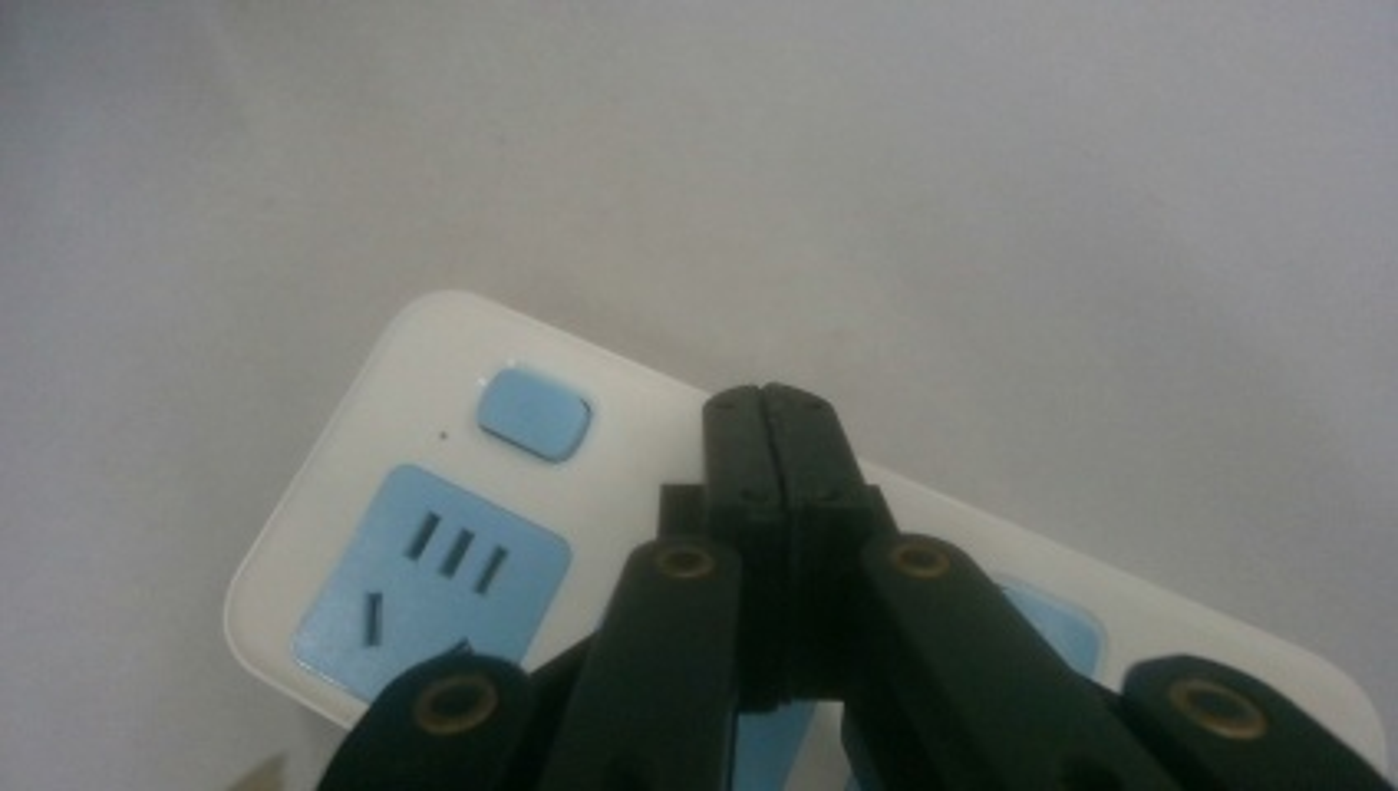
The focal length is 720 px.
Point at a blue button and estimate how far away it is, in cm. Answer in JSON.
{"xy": [535, 413], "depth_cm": 11.9}
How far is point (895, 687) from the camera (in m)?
0.06
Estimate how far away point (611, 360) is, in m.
0.12
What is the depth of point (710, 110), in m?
0.17
